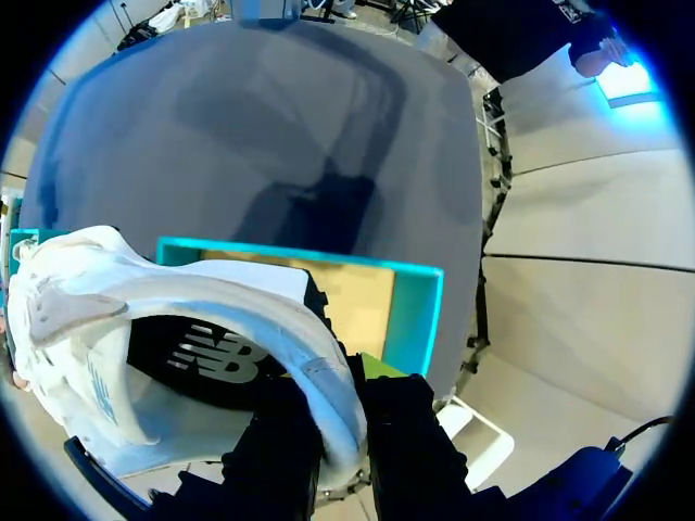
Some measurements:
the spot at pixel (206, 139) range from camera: 0.328 m.
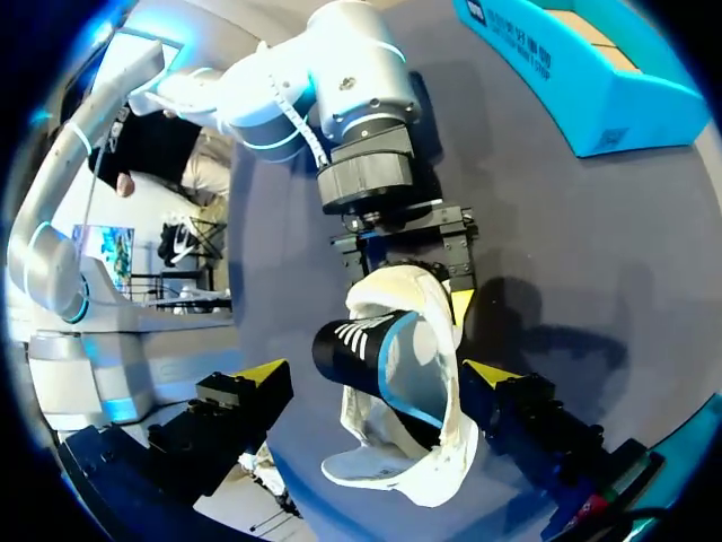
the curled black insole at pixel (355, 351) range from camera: 0.134 m.
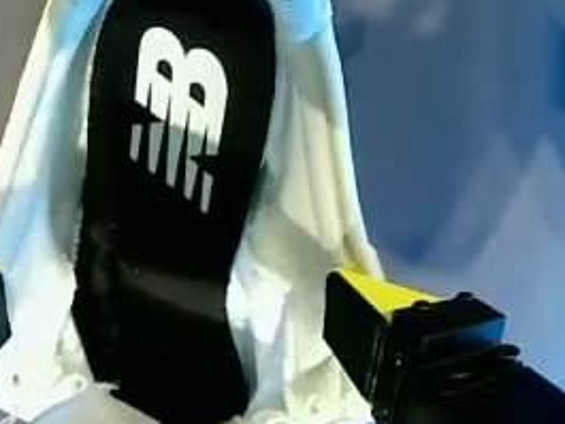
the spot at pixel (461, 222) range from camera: 0.237 m.
